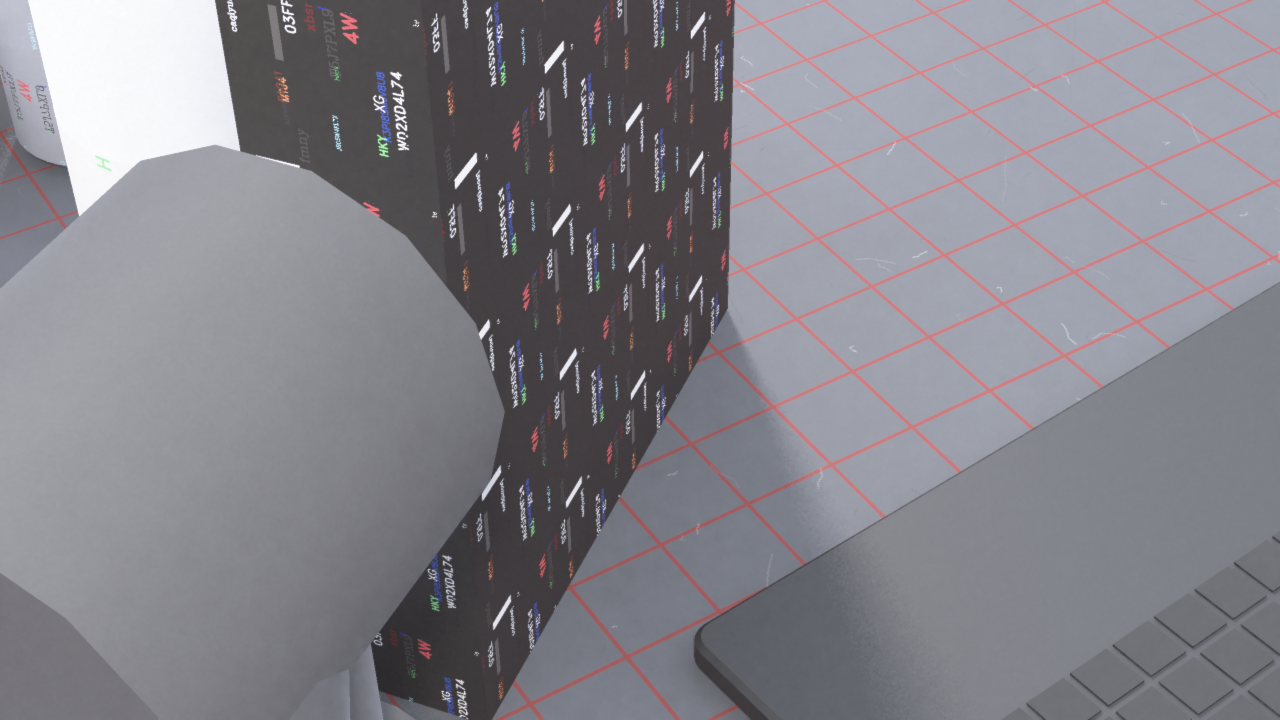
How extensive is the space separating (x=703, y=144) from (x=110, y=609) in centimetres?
43.8

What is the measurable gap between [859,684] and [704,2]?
0.732 ft

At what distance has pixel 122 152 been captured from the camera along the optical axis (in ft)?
1.985

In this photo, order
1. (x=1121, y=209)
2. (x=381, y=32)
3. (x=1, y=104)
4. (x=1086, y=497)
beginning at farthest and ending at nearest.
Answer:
(x=1, y=104) > (x=1121, y=209) > (x=1086, y=497) > (x=381, y=32)

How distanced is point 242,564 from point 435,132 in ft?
0.659

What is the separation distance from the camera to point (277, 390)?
330 millimetres

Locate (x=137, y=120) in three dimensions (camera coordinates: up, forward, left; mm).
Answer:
(69, 595, 144)

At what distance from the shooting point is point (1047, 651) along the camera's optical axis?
65.1cm

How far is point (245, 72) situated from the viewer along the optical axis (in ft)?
1.667

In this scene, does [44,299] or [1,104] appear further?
[1,104]

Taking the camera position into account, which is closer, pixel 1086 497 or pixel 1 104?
pixel 1086 497

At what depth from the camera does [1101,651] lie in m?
0.650

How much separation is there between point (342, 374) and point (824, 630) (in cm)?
34.6

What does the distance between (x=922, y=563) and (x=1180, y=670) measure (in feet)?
0.290

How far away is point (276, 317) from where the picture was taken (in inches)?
13.30

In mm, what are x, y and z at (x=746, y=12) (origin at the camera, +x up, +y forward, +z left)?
(159, 954, -49)

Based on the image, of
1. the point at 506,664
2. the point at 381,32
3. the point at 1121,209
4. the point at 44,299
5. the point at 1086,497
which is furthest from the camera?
the point at 1121,209

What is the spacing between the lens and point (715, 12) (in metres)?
0.687

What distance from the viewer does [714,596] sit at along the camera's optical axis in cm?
68.5

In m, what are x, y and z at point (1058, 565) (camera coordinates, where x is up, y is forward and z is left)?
(-0.067, 0.678, -0.136)

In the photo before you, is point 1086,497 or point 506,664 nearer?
point 506,664

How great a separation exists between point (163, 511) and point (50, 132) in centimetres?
57.8

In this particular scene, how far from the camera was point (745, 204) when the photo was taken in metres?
0.845
